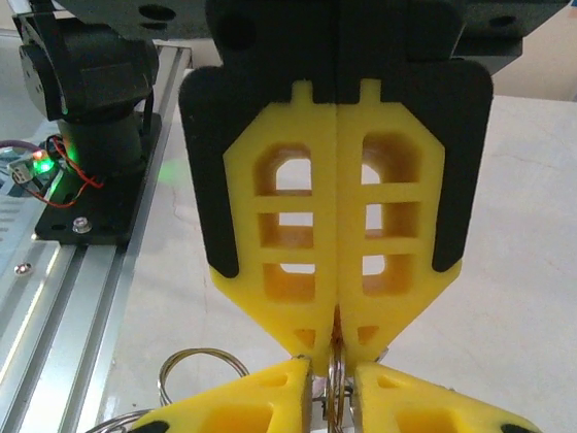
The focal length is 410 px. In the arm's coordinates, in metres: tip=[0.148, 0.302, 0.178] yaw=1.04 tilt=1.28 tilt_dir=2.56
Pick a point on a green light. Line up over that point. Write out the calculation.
Green light: pixel (42, 165)
Going straight down, the gripper lands at: (333, 377)
Gap right in the picture: about -0.227 m
Gap up in the picture: about 0.243 m
Picture right, in the arm's axes = (cos(yaw), sin(yaw)) = (cos(1.04), sin(1.04)) = (0.506, 0.862)
Picture up, in the arm's axes = (-sin(yaw), cos(yaw)) = (-0.862, 0.506)
Move = gap right * picture right + gap up * picture up = -0.227 * (0.506, 0.862) + 0.243 * (-0.862, 0.506) = (-0.324, -0.073) m
Goal = tip + move = (0.148, 0.302) + (-0.324, -0.073) = (-0.176, 0.229) m
Length of the move = sqrt((-0.324)^2 + (-0.073)^2) = 0.332 m
Lined up to begin with (within 0.02 m)? 0.332 >= 0.02, so no
